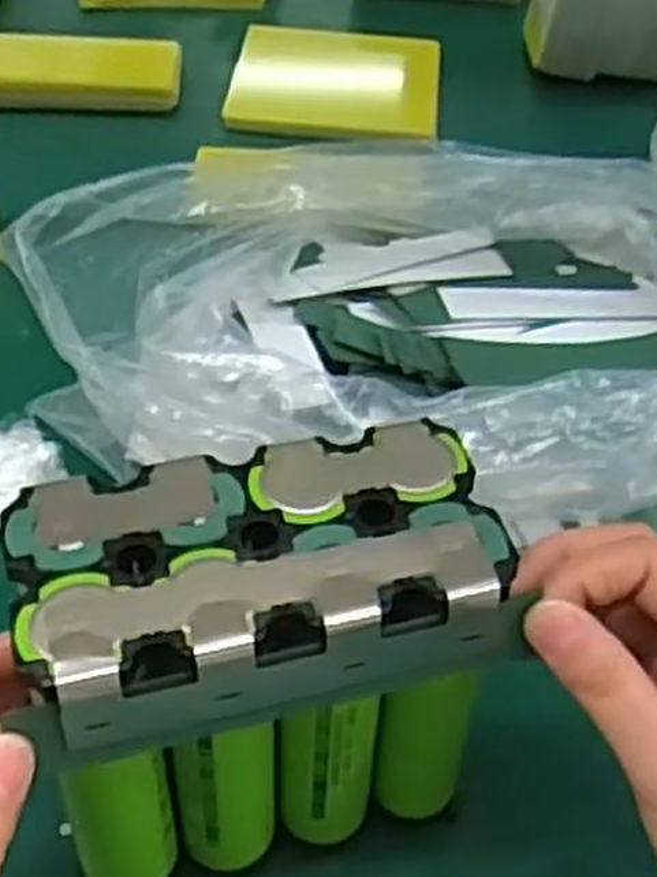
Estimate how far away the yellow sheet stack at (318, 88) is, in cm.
78.0
